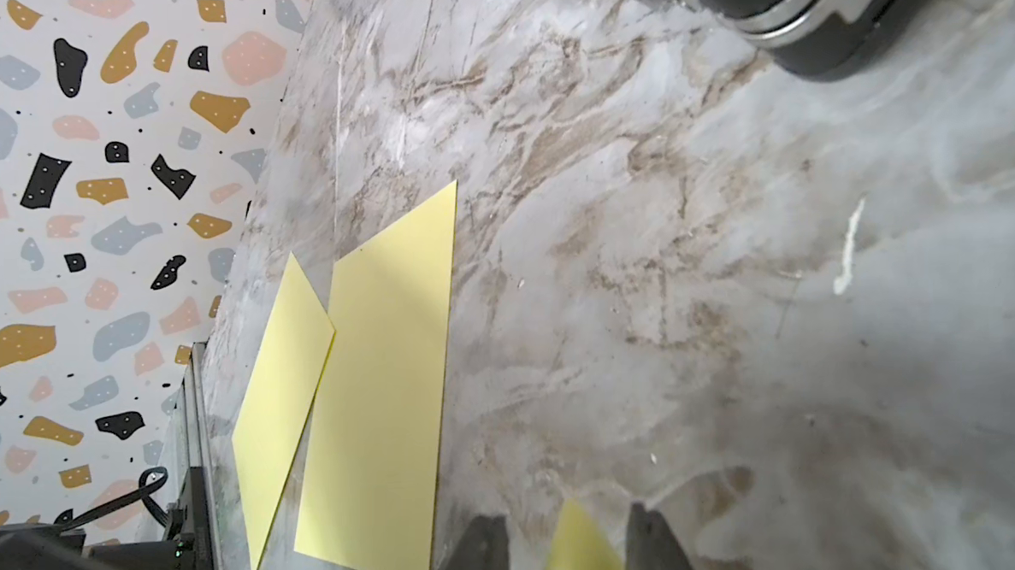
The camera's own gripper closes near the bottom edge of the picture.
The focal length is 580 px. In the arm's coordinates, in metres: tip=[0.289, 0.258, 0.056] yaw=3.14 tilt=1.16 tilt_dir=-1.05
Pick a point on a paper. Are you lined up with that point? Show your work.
Paper: at (376, 429)
Spot straight below the gripper: (724, 538)
Error right in the image ≈ -0.179 m
Error up in the image ≈ 0.035 m
Image right, in the arm's axes = (cos(yaw), sin(yaw)) = (cos(3.14), sin(3.14)) = (-1.000, 0.002)
Image up, in the arm's axes = (-sin(yaw), cos(yaw)) = (-0.002, -1.000)
Move = error right × image right + error up × image up = -0.179 × (-1.000, 0.002) + 0.035 × (-0.002, -1.000) = (0.179, -0.035) m
Target = tip + move = (0.289, 0.258) + (0.179, -0.035) = (0.468, 0.223) m
Distance to move = √(0.179² + (-0.035)²) = 0.182 m
Lined up (within 0.02 m)? 0.182 ≥ 0.02, so no
